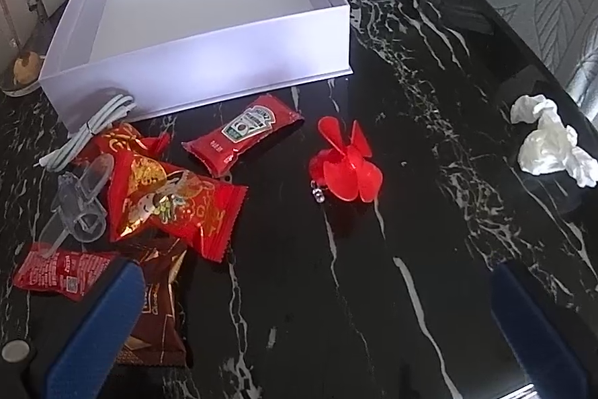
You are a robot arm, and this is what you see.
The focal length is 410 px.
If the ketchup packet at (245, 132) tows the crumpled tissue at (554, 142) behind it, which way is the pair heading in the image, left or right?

Left.

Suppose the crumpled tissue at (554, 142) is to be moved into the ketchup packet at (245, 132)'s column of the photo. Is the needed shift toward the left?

Yes.

